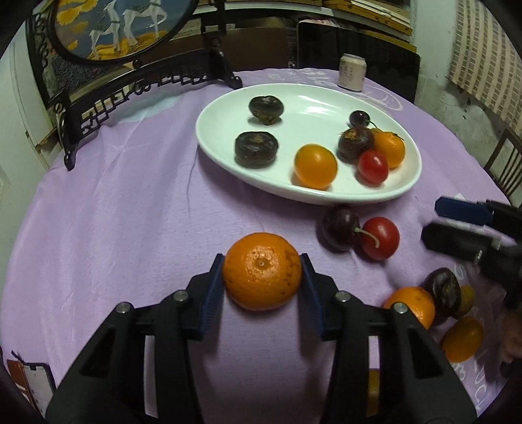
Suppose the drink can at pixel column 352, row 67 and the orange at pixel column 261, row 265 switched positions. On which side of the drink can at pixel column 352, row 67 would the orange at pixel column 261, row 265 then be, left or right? right
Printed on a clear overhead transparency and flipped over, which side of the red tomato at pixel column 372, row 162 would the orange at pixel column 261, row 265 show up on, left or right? right
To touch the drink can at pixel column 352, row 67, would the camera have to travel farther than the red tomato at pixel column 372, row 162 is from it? yes
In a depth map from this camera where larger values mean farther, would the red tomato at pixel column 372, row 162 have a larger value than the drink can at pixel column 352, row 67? no
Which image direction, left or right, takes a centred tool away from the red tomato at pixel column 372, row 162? left
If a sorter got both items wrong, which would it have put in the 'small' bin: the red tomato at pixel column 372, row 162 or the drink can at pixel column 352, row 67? the drink can
